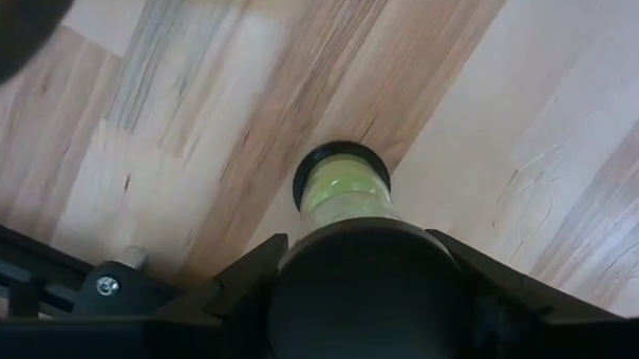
[request] Which is nearer in depth, the surface at (x=276, y=33) or the surface at (x=612, y=247)?
[reply] The surface at (x=276, y=33).
[request] Which is nearer in depth, the surface at (x=444, y=352) or the surface at (x=45, y=195)?
[reply] The surface at (x=444, y=352).
[request] Which is nearer in depth, the surface at (x=590, y=8) or the surface at (x=604, y=220)?
[reply] The surface at (x=590, y=8).
[request] At what distance from the camera does the surface at (x=256, y=102) appear? (in millimetres) A rough figure will do.
[reply] About 155 mm.
[request] Please estimate how far the surface at (x=590, y=8) lies from the surface at (x=444, y=352). (in millimetres) A rough figure will do.
[reply] About 162 mm.
[request] Using depth, how far is the surface at (x=276, y=33) from the surface at (x=45, y=195)? (in millimetres) A rough figure will do.
[reply] About 135 mm.
